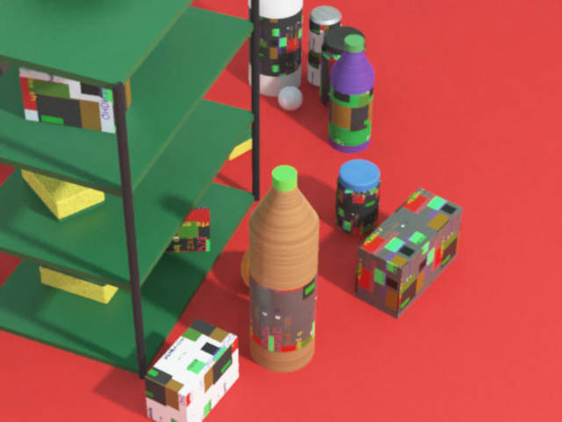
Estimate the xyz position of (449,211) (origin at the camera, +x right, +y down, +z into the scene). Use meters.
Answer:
(0.237, 0.001, 1.904)

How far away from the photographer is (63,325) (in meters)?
1.85

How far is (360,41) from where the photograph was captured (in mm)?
2047

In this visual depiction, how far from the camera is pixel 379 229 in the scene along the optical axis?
73.83 inches

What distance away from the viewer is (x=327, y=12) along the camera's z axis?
2213 millimetres

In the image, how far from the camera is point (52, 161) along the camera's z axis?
1626 millimetres

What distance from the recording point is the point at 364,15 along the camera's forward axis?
8.034 ft

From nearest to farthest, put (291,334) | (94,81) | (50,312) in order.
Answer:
(94,81), (291,334), (50,312)

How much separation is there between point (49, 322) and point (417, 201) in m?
0.54

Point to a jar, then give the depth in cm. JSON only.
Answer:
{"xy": [357, 197], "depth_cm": 195.2}

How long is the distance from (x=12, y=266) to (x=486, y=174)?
0.74 metres

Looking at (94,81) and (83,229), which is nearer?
(94,81)

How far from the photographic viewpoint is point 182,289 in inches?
75.12

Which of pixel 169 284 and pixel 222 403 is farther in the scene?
pixel 169 284

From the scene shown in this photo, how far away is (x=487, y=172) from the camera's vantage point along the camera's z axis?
212.1cm

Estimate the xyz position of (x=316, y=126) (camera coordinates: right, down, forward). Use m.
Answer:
(0.058, -0.138, 2.206)

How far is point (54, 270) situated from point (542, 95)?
0.90m

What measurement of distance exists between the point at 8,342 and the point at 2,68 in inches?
17.03
